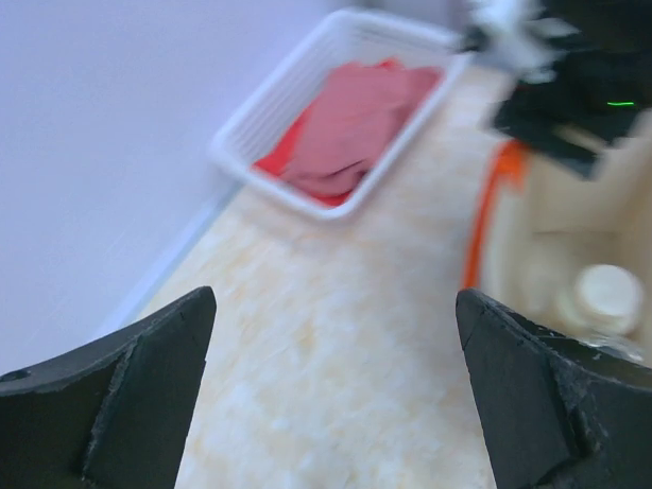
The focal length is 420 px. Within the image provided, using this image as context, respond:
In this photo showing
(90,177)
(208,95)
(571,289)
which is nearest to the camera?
(571,289)

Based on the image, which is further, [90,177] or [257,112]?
[257,112]

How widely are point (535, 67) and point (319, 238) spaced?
1.304 feet

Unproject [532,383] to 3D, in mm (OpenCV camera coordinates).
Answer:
(46, 31, 91)

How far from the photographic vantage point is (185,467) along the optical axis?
0.528 metres

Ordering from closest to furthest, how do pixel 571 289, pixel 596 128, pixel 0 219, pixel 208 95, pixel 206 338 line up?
pixel 206 338 < pixel 596 128 < pixel 571 289 < pixel 0 219 < pixel 208 95

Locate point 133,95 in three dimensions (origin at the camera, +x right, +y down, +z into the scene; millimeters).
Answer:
(-242, -187, 522)

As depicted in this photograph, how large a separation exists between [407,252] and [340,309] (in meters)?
0.123

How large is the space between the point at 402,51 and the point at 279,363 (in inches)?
20.56

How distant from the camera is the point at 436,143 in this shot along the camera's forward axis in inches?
25.76

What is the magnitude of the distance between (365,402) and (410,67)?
1.723ft

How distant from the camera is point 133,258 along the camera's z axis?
25.24 inches

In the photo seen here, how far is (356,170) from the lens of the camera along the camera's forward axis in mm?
547

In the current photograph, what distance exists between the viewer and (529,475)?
0.093 m

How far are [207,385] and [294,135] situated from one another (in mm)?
405

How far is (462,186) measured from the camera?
609mm

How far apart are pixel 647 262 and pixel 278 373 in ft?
1.438

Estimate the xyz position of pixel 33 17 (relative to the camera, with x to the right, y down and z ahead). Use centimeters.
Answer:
(-28.5, -22.1, 40.5)

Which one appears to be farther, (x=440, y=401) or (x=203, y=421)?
(x=203, y=421)

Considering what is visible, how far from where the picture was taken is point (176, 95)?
572 mm

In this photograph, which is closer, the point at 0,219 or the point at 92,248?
the point at 0,219

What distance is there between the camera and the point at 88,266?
1.915 feet

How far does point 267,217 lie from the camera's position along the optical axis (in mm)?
670
